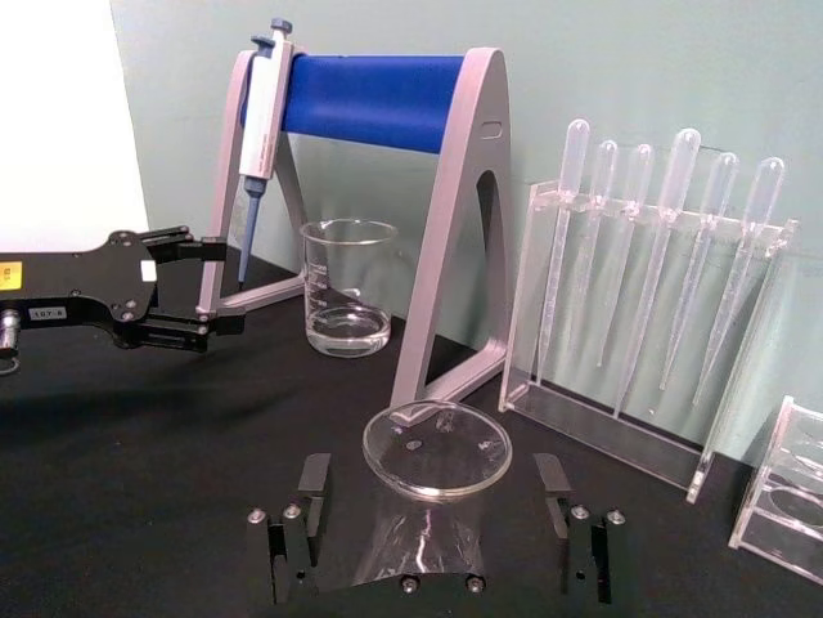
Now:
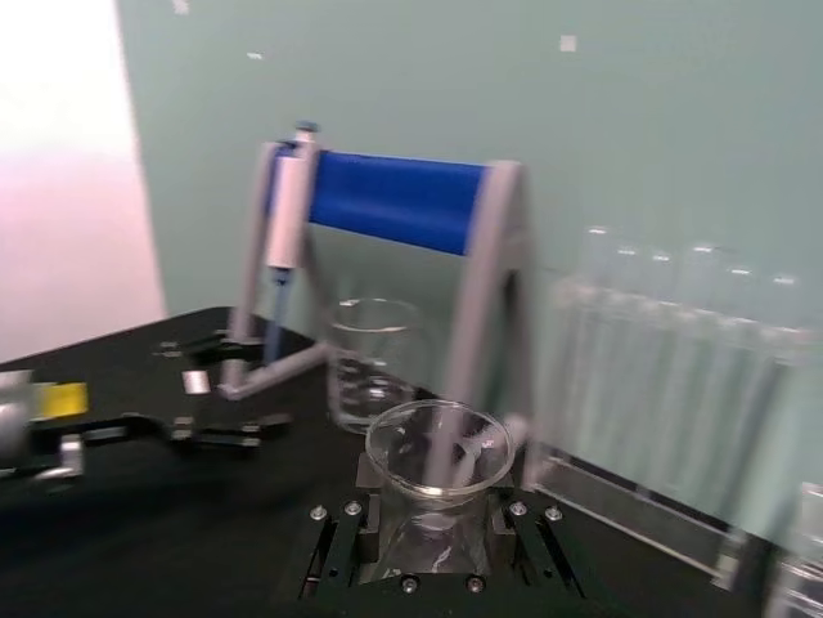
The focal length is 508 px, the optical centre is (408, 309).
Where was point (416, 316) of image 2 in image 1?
[394, 234]
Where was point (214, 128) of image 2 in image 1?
[197, 50]
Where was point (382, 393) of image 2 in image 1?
[358, 318]
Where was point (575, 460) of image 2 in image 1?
[552, 384]
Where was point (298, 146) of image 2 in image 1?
[271, 45]
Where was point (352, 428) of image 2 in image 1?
[328, 351]
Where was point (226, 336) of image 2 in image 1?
[188, 233]
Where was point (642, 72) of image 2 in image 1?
out of view
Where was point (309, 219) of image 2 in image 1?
[282, 125]
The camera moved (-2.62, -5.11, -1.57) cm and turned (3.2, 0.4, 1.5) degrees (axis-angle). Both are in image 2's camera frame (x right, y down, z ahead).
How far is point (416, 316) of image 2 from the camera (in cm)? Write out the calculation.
Match in image 1: (394, 234)
Lens distortion: small
Corrected for the turn = (394, 234) rotated by (-3.2, -0.4, -1.5) degrees = (389, 263)
Disparity in y = 263 - 316 = -53 px
Pixels from centre = 263 - 309 = -46 px
Depth = (focal length * move down - pixels from centre * move ahead) / disparity = (508 * (-5.11) - (-46) * (-1.57)) / (-53) = (-2595.88 - 72.22) / (-53) = -2668.1 / (-53) = 50.3 cm
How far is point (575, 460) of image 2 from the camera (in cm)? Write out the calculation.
Match in image 1: (552, 384)
Lens distortion: small
Corrected for the turn = (552, 384) rotated by (-3.2, -0.4, -1.5) degrees = (552, 409)
Disparity in y = 409 - 460 = -51 px
Pixels from centre = 409 - 309 = 100 px
Depth = (focal length * move down - pixels from centre * move ahead) / disparity = (508 * (-5.11) - 100 * (-1.57)) / (-51) = (-2595.88 - (-157)) / (-51) = -2438.88 / (-51) = 47.8 cm
